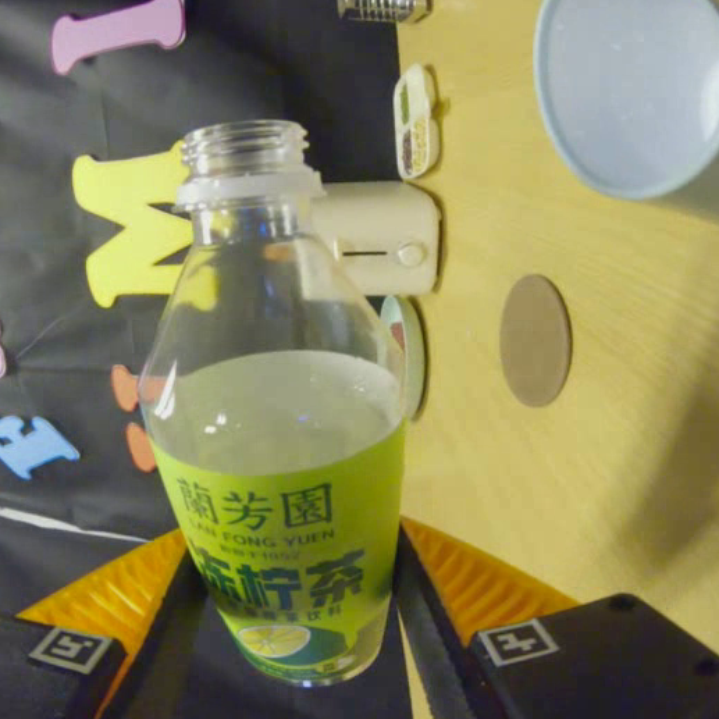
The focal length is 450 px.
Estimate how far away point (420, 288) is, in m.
0.538
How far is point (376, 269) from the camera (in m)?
0.517
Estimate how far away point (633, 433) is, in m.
0.182
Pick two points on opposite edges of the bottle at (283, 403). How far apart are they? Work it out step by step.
Physical span: about 5.5 cm
Opposite edges: (144, 407), (401, 400)
Apparent span = sqrt((401 - 144)^2 + (407 - 400)^2) = 257 px
